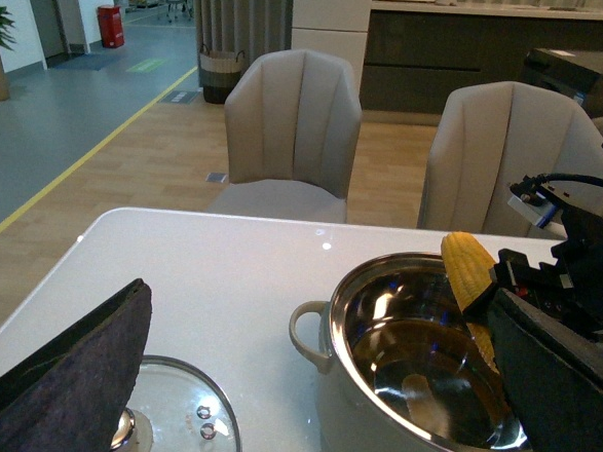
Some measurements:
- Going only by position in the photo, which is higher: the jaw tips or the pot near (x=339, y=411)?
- The jaw tips
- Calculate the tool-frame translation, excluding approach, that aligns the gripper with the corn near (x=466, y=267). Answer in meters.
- 0.153 meters to the right and 0.150 meters down
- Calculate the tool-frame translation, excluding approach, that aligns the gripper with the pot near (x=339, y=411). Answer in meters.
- 0.045 meters to the right and 0.273 meters down
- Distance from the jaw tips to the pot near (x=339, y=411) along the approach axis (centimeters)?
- Roughly 15.3 centimeters
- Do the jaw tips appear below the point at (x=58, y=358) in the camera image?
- No
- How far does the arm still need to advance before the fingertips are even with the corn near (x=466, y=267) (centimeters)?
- Roughly 20.5 centimeters
